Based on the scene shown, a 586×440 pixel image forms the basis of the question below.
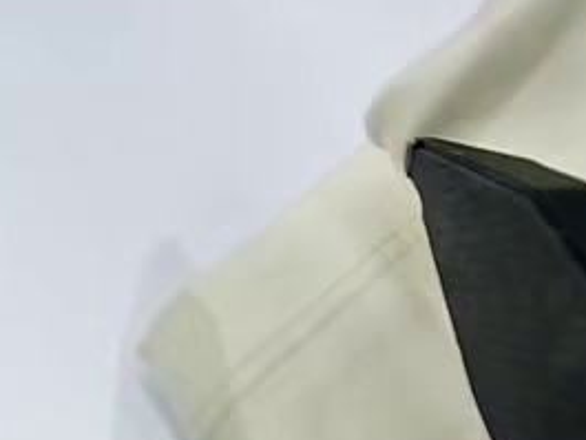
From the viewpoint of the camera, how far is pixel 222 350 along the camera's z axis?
0.123 metres

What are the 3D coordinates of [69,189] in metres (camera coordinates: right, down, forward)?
(-0.053, -0.007, 0.156)

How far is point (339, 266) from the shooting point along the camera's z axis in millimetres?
125

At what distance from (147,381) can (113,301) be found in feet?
0.065

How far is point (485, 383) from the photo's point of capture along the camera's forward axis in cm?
8.5

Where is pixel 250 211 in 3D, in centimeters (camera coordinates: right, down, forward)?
(-0.9, -0.2, 13.6)

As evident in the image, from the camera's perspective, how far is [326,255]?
126 millimetres

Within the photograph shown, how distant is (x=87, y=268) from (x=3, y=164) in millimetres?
45

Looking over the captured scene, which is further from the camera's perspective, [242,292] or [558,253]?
[242,292]

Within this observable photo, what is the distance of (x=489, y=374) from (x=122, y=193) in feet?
0.307

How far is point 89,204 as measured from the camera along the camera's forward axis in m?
0.151

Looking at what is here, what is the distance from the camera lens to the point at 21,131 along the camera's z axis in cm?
16.9

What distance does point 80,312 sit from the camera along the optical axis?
13.7 cm

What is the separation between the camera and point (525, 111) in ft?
0.423

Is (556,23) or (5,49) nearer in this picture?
(556,23)

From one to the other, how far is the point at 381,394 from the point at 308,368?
0.013 meters

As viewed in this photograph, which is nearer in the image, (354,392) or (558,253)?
(558,253)

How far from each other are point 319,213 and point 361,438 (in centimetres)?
4.1

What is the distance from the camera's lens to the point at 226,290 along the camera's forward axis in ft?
0.423

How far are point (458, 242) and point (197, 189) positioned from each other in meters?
0.069

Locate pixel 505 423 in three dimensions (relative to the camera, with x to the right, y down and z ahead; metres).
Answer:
(0.023, 0.022, 0.081)

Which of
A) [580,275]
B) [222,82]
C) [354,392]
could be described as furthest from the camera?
[222,82]

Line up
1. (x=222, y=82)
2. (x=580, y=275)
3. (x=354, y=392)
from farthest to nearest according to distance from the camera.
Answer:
(x=222, y=82), (x=354, y=392), (x=580, y=275)
